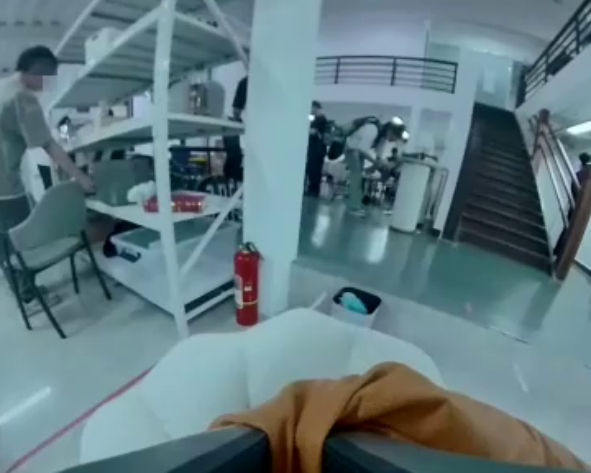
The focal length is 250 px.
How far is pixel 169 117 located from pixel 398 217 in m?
2.370

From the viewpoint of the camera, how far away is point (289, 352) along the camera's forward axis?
1.531 ft

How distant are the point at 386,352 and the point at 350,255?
1233 mm

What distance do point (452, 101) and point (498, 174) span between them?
3.194 meters

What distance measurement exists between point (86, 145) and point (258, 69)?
111.9cm

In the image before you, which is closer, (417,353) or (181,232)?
(417,353)

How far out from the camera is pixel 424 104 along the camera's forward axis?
573.8cm

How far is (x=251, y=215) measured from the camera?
128.8 cm

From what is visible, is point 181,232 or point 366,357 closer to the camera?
point 366,357

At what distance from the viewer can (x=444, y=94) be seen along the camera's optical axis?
5436 mm

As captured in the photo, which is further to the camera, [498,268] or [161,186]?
[498,268]

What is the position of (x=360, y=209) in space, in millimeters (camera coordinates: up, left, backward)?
(384, -877, -3403)

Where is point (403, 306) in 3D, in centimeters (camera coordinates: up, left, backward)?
(-33.2, -54.4, -115.4)

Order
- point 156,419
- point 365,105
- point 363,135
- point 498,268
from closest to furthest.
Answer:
1. point 156,419
2. point 498,268
3. point 363,135
4. point 365,105

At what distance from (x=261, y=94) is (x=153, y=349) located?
1.316 metres

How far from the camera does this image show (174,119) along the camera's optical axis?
3.017 ft

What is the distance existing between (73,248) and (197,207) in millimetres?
868

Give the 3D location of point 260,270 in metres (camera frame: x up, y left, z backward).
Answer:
(-0.180, 0.193, -1.338)

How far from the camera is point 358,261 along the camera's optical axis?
1.568m

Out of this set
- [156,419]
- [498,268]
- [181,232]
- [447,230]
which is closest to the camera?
[156,419]

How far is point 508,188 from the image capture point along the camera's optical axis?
3057mm

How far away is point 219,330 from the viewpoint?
121.8 cm

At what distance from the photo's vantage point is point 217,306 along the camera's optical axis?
1432 millimetres
